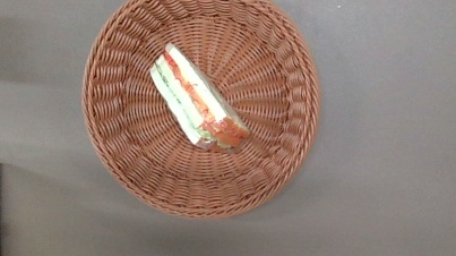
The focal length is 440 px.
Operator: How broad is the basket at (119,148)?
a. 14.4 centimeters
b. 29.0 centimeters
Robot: b. 29.0 centimeters
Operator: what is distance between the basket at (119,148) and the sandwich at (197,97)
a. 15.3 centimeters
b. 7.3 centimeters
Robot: a. 15.3 centimeters
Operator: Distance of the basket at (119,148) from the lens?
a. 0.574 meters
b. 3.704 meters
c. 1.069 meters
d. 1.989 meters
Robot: a. 0.574 meters
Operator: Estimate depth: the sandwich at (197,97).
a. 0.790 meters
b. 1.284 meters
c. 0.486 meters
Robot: c. 0.486 meters
